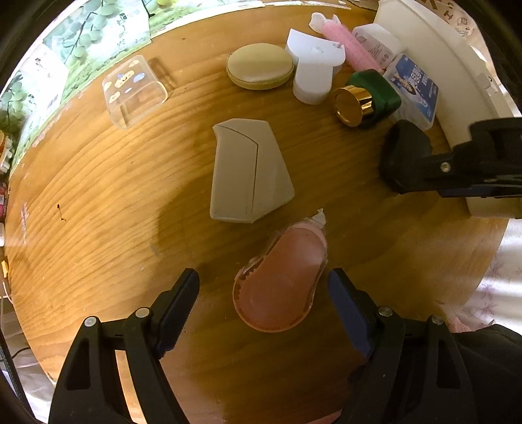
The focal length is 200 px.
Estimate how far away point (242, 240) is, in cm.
12.6
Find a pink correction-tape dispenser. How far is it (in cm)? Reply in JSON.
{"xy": [280, 277], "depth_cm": 10.8}
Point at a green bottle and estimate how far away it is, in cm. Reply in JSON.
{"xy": [375, 89], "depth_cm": 9.9}
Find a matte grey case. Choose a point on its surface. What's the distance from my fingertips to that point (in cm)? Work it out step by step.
Where the fingertips would meet: pixel (261, 270), depth ≈ 13.1 cm
Matte grey case: pixel (247, 170), depth ≈ 10.4 cm
Ahead = object depth − fingertip depth = 10.4 − 13.1 = -2.7 cm
Right of the fingertips ≈ -0.7 cm
Down from the fingertips ≈ -6.0 cm
Straight-line distance = √(ahead² + right² + down²) = √((-2.7)² + (-0.7)² + (-6.0)²) = 6.6 cm
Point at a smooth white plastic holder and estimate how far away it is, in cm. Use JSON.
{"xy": [314, 70], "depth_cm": 12.0}
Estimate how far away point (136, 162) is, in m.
0.126
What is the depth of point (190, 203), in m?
0.126
